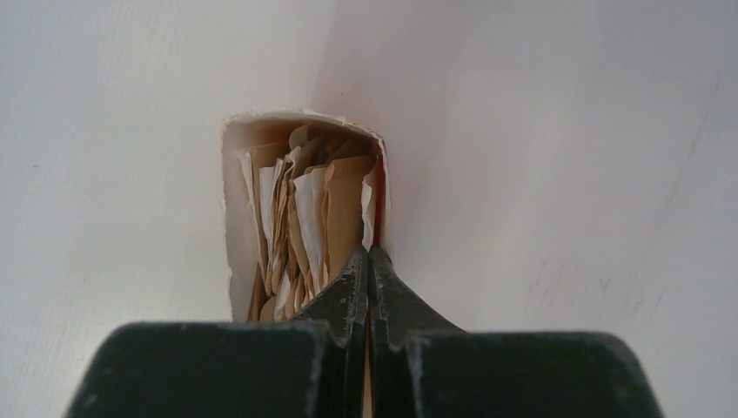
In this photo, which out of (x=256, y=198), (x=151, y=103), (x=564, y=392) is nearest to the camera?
(x=564, y=392)

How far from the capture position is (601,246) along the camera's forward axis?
0.931 ft

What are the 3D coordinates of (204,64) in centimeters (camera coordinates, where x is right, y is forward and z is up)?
(-10.6, 23.7, 9.2)

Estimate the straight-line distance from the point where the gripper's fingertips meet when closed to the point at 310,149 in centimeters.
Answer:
4.7

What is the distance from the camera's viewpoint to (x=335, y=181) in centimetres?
14.2

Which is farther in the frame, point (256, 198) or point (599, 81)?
point (599, 81)

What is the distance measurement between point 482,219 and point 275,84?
0.559 ft

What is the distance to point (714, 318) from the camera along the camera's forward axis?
0.303 metres

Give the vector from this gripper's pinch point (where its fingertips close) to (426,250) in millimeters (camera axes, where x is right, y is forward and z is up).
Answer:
(41, 121, -13)

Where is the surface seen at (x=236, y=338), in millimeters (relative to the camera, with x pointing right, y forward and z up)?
(-12, 33, -11)

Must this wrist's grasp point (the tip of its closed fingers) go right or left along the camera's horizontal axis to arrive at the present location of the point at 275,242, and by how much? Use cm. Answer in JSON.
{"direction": "left", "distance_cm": 3.5}

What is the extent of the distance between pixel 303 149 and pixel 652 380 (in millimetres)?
345

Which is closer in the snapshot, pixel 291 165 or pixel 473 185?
pixel 291 165

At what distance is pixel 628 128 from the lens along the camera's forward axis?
0.272 metres

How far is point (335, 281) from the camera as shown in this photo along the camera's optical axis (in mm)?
102

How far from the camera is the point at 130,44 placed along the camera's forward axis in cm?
23.1

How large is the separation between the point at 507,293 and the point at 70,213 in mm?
307

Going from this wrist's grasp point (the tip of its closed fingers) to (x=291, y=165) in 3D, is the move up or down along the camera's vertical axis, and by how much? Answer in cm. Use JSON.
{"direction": "up", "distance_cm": 3.4}

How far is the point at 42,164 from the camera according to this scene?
0.773ft

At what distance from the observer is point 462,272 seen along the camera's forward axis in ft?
0.903

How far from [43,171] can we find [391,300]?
0.264 m

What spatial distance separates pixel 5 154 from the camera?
9.15 inches

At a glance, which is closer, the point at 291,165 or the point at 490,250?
the point at 291,165

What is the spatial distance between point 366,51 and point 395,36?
0.022 m

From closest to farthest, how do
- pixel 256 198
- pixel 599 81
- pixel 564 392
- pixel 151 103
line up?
1. pixel 564 392
2. pixel 256 198
3. pixel 151 103
4. pixel 599 81

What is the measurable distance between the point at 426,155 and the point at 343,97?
69mm

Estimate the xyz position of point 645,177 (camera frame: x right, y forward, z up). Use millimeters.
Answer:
(205, 279, 24)
